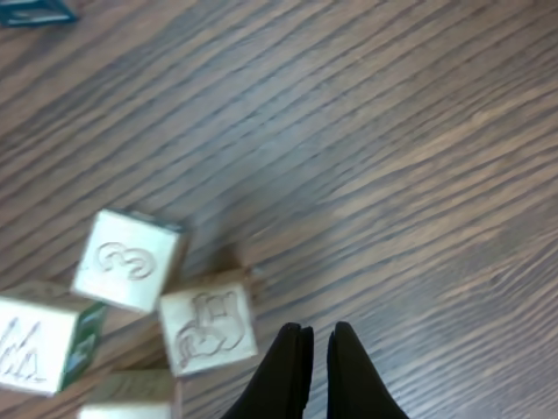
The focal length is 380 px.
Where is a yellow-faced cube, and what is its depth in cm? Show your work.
Pixel: (205, 310)
Edge pixels: (164, 333), (250, 312)
Apparent size = sqrt((250 - 164)^2 + (333 - 312)^2) = 89 px
True size ≈ 3.1 cm
Depth = focal length * true size / apparent size = 380 * 3.1 / 89 = 13.2 cm
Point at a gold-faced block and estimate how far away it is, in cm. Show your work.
Pixel: (135, 393)
Edge pixels: (92, 394), (173, 394)
Apparent size = 173 - 92 = 81 px
True size ≈ 2.9 cm
Depth = focal length * true size / apparent size = 380 * 2.9 / 81 = 13.6 cm
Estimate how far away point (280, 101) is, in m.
0.168
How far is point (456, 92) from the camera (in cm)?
17.8
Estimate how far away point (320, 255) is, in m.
0.170
